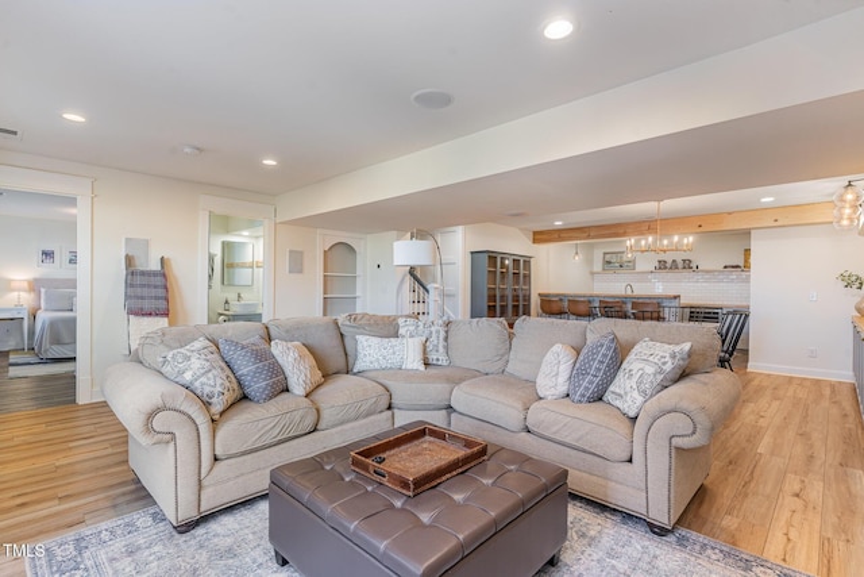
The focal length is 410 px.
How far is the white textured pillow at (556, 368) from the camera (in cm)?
265.8
